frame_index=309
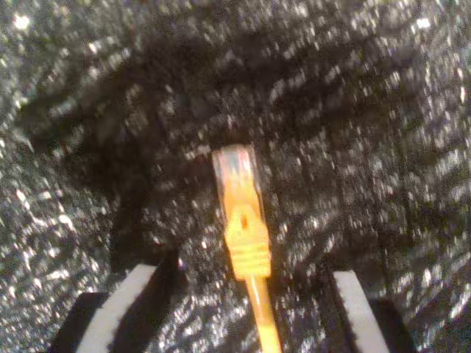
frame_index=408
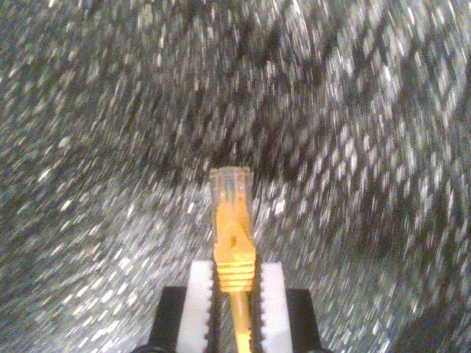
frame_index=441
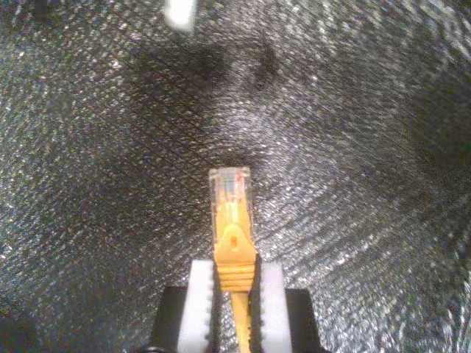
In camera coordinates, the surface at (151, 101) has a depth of 0.352 m.
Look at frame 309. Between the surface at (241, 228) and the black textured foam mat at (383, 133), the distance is 0.048 m.
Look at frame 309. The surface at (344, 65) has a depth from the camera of 0.118 m.
